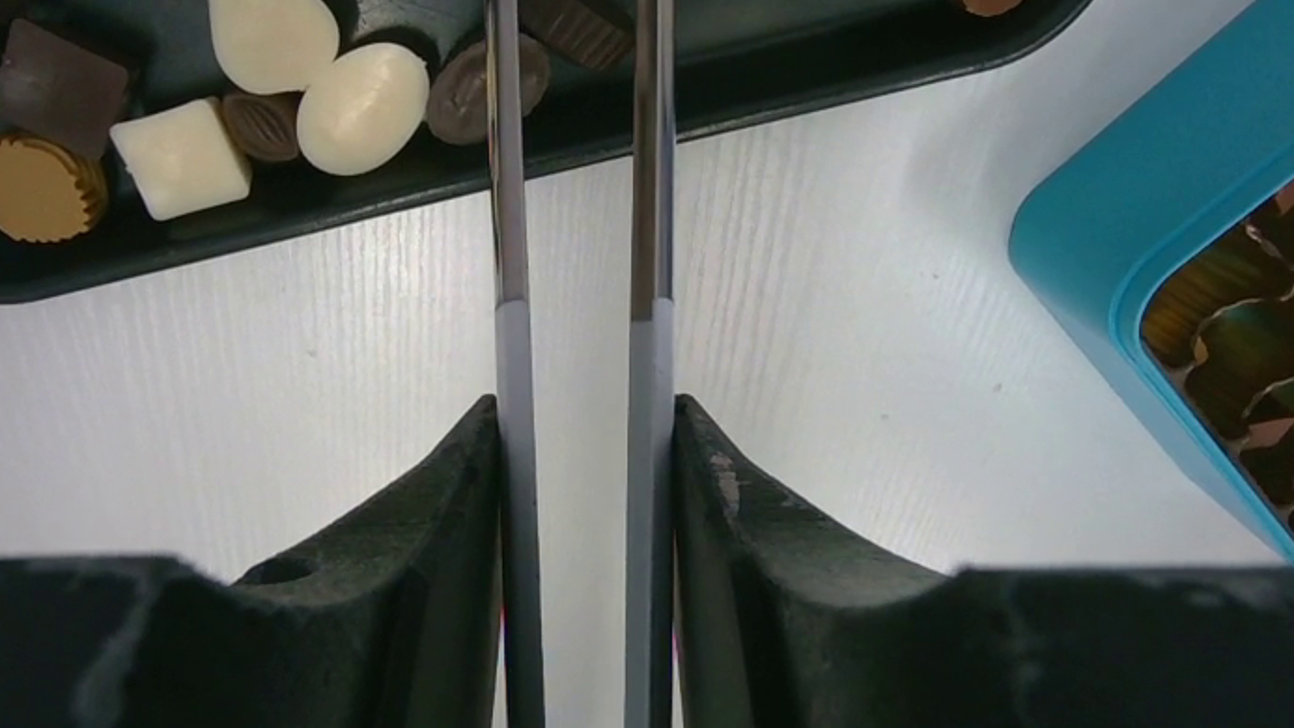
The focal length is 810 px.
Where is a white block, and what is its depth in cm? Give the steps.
Location: (187, 167)
Edges: (132, 175), (234, 145)
Size in the image = √((234 − 132)² + (175 − 145)²) = 106 px
Physical size ≈ 2.7 cm
Distance = focal length × physical size / size in the image = 810 × 2.7 / 106 = 20.6 cm
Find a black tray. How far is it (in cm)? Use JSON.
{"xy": [815, 34], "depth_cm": 22.8}
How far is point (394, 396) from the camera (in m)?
0.271
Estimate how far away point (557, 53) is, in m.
0.210
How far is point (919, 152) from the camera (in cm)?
25.1
